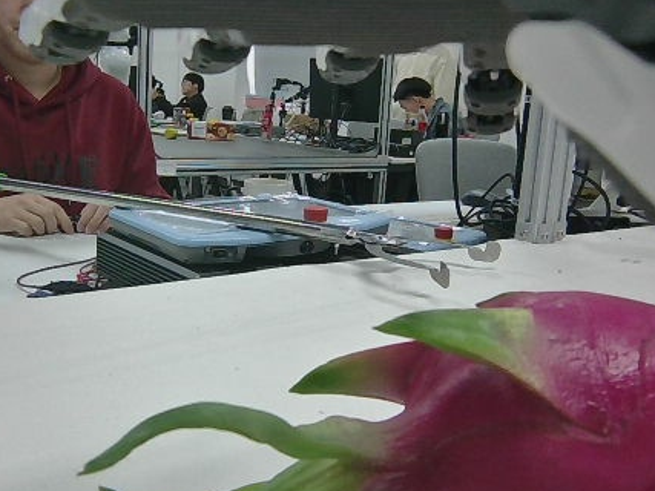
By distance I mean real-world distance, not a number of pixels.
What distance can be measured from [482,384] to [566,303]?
0.133 ft

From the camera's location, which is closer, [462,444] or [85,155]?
[462,444]

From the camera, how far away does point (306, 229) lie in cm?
74.3

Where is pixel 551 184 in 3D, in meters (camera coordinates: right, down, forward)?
(0.272, -0.075, 0.883)

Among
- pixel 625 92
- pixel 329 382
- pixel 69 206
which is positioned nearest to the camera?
pixel 625 92

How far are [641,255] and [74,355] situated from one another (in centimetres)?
69.9

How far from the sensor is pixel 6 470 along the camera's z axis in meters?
0.300

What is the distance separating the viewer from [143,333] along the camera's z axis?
474mm

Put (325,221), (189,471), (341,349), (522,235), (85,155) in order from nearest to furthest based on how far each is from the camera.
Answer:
(189,471)
(341,349)
(325,221)
(522,235)
(85,155)

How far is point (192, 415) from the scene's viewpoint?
0.599ft

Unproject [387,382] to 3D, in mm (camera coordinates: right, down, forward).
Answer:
(22, 50, 263)

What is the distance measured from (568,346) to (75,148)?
126.1 cm

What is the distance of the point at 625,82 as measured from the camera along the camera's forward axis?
0.087m

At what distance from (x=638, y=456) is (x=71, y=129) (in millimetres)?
1289

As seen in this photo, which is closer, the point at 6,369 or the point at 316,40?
the point at 316,40

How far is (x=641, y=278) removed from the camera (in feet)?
2.461

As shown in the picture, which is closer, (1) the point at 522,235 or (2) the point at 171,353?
(2) the point at 171,353

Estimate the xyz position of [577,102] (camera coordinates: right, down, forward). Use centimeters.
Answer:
(3.2, -1.9, 9.3)

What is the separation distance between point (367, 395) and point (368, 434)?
49 millimetres

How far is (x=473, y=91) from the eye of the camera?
0.600ft

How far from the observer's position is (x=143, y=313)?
51.3 centimetres

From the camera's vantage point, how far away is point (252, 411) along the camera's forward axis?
190 millimetres

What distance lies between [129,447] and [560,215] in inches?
31.65
